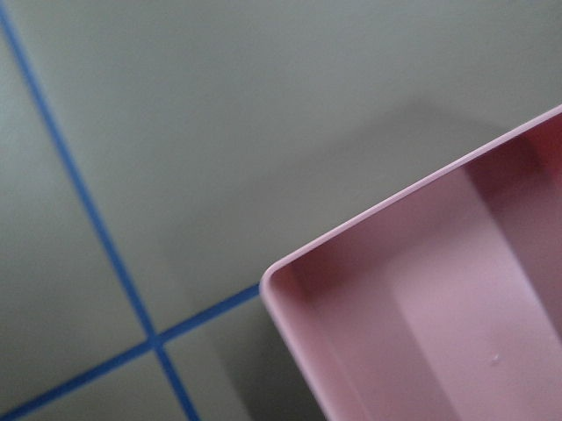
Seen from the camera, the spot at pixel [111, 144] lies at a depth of 35.3 cm.
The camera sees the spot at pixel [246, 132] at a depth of 34.9 cm.
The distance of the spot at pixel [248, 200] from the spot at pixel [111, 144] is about 13.0 cm.
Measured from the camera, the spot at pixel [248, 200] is 34.4 cm away.
